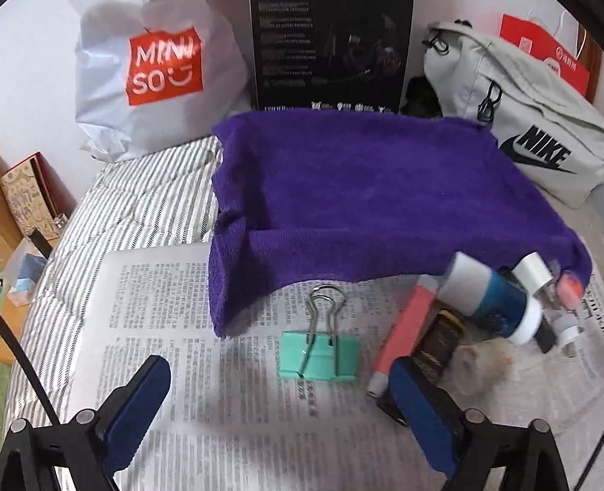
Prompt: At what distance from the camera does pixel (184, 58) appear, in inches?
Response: Approximately 8 in.

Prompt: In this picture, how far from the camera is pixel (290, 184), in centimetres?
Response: Approximately 24 cm.

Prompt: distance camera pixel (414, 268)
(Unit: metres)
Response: Approximately 0.18 m.

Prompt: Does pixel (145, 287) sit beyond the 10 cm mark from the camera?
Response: Yep.

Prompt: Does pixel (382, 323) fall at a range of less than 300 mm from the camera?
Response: Yep.

